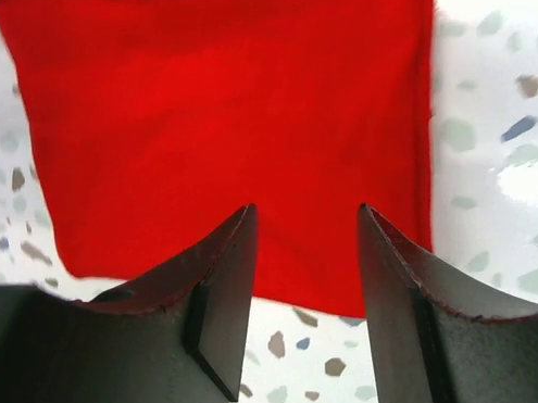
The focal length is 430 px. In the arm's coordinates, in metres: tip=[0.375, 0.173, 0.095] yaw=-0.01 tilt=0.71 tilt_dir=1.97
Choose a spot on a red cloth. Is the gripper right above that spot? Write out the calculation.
Red cloth: at (226, 83)
Going straight down, the gripper lands at: (355, 166)
Error right in the picture: about -0.069 m
Error up in the picture: about 0.041 m
Picture right, in the arm's axes = (cos(yaw), sin(yaw)) = (cos(-0.01), sin(-0.01)) = (1.000, -0.010)
Picture up, in the arm's axes = (-sin(yaw), cos(yaw)) = (0.010, 1.000)
Move = error right * picture right + error up * picture up = -0.069 * (1.000, -0.010) + 0.041 * (0.010, 1.000) = (-0.069, 0.042) m
Goal = tip + move = (0.375, 0.173) + (-0.069, 0.042) = (0.306, 0.215) m
Length of the move = sqrt((-0.069)^2 + 0.042^2) = 0.081 m
Lined up (within 0.02 m)? 0.081 >= 0.02, so no
